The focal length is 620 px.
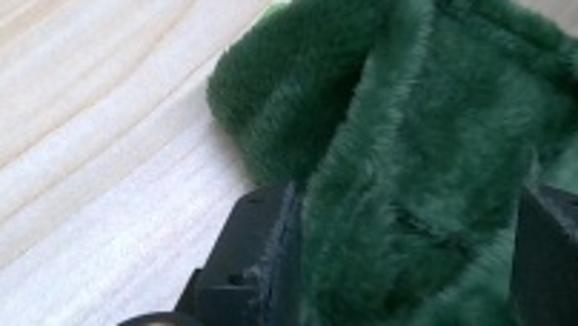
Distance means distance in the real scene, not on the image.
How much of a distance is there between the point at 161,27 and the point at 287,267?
0.134m

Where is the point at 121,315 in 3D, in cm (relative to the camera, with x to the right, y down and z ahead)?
(-4.2, 3.9, 16.0)

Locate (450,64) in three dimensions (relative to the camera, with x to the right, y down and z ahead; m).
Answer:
(0.049, -0.030, 0.186)

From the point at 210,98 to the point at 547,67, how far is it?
0.100 meters

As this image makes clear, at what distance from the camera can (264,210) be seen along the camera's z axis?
9.5 centimetres

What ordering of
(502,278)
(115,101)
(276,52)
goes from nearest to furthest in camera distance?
(502,278) < (276,52) < (115,101)

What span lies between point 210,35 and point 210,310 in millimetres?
144

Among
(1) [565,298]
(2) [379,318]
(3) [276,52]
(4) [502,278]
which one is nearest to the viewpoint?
(1) [565,298]

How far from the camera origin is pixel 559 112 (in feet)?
0.574

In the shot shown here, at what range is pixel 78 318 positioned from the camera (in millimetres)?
159

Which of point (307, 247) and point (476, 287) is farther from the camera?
point (307, 247)

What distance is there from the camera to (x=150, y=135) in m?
0.186

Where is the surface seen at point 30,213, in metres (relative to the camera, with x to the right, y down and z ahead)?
(-0.068, 0.014, 0.173)

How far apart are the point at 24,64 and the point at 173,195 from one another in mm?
64

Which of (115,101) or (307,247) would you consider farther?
(115,101)

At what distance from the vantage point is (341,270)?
0.484ft

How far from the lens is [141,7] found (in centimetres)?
20.9

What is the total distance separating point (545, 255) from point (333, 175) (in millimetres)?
70

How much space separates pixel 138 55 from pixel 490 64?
108 mm

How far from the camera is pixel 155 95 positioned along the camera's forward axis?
192mm

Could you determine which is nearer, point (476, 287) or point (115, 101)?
point (476, 287)

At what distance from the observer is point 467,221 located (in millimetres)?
161

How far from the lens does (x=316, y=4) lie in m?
0.158
